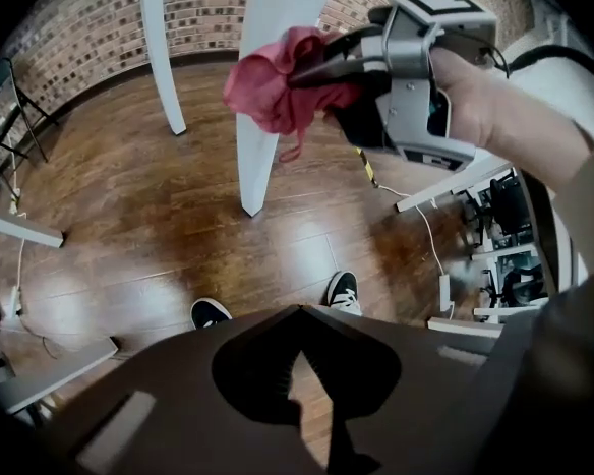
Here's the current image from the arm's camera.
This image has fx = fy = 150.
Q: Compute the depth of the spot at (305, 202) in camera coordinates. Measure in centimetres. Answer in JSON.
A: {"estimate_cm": 58.8}
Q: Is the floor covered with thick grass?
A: No, the floor has a brown, wood-like surface.
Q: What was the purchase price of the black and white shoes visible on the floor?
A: The price of the shoes cannot be determined from the photo.
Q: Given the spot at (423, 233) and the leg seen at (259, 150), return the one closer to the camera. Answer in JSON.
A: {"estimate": "leg seen at (259, 150)"}
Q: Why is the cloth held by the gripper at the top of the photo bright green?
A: The cloth is red, not green.
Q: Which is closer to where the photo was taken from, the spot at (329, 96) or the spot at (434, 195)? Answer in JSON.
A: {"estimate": "spot at (329, 96)"}
